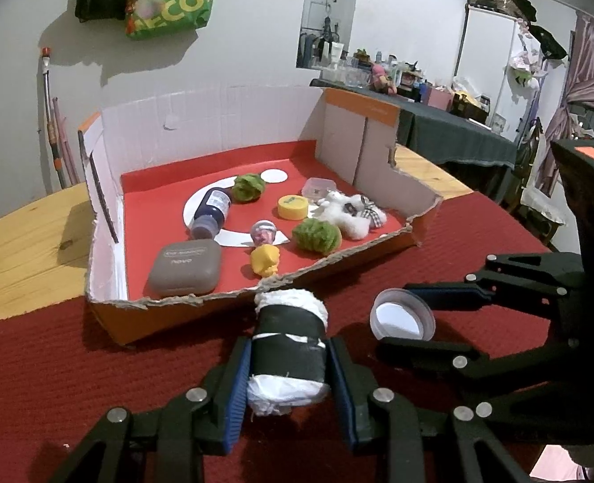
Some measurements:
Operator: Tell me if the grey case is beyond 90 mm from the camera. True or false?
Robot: True
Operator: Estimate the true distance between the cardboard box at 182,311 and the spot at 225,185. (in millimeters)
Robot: About 198 mm
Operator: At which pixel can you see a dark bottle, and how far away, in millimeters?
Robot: 211,211, 213 mm
